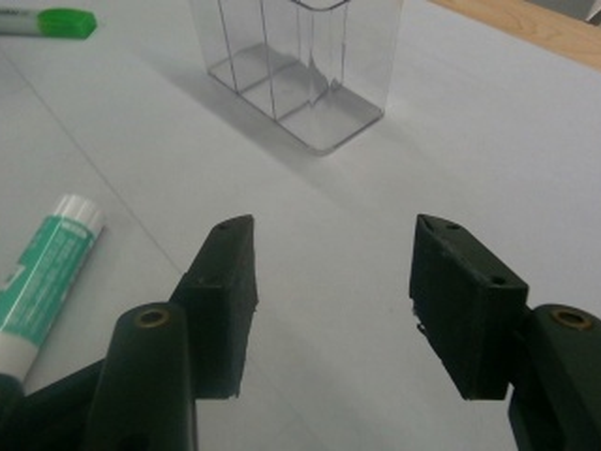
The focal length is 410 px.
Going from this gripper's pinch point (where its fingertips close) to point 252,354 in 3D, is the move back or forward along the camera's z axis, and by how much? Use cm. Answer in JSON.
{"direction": "forward", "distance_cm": 6.1}

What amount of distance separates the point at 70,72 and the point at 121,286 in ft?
0.673

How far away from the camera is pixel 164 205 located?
22.4 cm

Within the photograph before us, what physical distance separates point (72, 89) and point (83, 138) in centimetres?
6.1

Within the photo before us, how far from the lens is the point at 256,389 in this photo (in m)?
0.165

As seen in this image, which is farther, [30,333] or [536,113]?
[536,113]

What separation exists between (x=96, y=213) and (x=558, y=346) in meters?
0.200

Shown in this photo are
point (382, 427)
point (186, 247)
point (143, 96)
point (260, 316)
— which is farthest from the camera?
point (143, 96)

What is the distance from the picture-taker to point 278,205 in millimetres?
221

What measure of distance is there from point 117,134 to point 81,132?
2.5cm

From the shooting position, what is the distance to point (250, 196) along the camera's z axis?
8.87 inches

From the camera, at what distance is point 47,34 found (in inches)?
13.17

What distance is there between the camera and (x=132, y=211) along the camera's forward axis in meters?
0.223

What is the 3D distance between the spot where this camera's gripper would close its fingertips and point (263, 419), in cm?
8.6

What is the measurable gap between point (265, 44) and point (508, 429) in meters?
0.209

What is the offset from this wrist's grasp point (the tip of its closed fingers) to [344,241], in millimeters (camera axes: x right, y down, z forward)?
(14, 2, 93)

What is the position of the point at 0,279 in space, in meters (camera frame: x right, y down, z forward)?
(-0.149, 0.027, 0.200)

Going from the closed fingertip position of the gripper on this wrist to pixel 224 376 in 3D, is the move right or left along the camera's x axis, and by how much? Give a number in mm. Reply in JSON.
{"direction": "left", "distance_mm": 22}

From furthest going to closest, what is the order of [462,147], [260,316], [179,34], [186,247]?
[179,34], [462,147], [186,247], [260,316]

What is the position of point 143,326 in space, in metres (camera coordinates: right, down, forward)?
(-0.025, 0.016, 0.066)

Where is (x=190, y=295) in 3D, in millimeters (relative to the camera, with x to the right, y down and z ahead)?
(-20, 13, 73)

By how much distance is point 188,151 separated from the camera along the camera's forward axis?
249mm

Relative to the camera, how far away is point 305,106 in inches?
8.72

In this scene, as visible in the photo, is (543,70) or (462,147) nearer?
(462,147)

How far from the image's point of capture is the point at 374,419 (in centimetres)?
15.7

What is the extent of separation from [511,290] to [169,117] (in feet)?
0.814

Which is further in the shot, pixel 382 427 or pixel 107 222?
pixel 107 222
